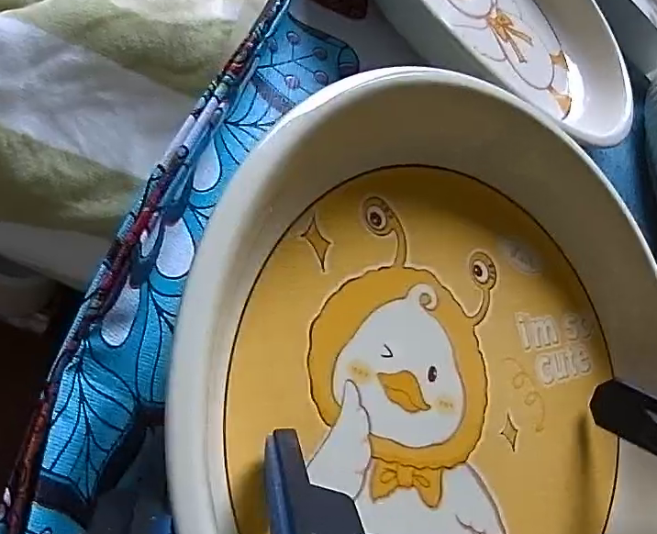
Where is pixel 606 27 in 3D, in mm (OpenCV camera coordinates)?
(158, -130, 264)

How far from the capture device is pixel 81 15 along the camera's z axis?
32.5cm

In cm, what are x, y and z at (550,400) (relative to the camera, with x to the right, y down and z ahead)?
(7.7, 4.3, 17.8)

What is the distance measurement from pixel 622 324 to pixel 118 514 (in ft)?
0.632

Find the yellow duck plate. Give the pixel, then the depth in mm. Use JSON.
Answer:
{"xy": [418, 383], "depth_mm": 153}

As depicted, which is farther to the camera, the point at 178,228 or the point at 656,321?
the point at 656,321

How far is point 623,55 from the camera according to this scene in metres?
0.331

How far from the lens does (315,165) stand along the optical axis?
14.1 centimetres

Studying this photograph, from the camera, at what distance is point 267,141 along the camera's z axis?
0.115 metres

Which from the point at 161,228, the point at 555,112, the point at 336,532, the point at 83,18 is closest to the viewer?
the point at 336,532

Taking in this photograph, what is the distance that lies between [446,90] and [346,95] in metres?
0.039

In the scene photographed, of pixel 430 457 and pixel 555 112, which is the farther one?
pixel 555 112

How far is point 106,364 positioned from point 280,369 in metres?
0.042

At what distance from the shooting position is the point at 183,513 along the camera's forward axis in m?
0.084

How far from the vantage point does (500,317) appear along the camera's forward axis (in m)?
0.176

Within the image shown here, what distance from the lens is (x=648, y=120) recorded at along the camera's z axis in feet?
0.954

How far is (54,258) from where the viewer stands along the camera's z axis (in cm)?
38.0

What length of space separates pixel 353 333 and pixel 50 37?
0.987 ft
